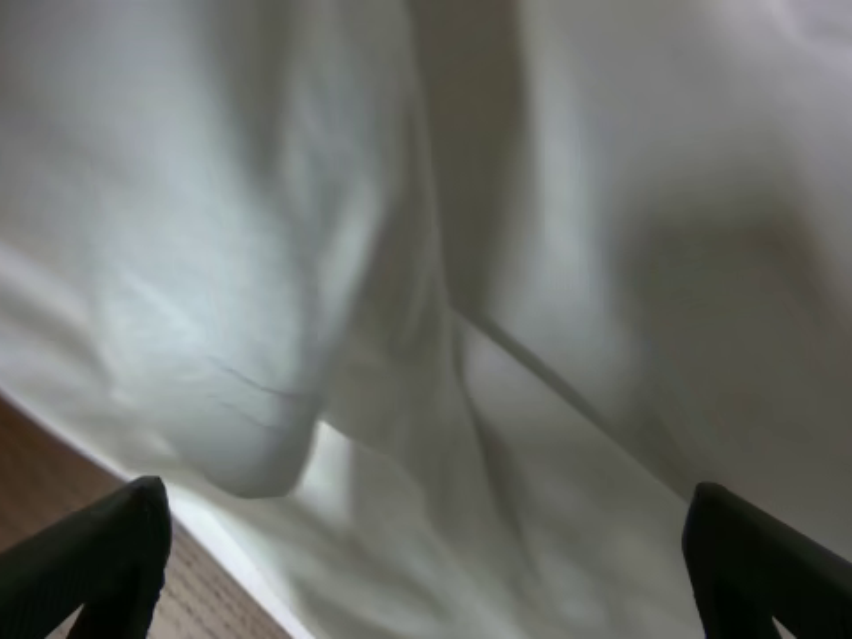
What offset, measured in the gripper's frame, separates the fingertips from the cloth at pixel [196, 189]? left: 72 mm; up: 33 mm; forward: 106 mm
